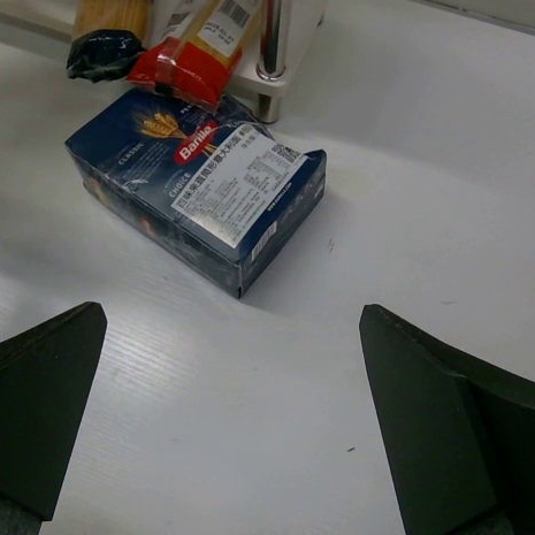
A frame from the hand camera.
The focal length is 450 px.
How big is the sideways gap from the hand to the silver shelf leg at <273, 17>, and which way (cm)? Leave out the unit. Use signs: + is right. 2.4
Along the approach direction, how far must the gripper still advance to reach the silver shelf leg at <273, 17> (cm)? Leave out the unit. 31.0
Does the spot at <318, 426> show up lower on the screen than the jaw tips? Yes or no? Yes
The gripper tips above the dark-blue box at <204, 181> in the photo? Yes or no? No
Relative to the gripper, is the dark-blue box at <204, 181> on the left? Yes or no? Yes
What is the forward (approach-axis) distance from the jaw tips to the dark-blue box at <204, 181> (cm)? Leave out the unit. 20.5
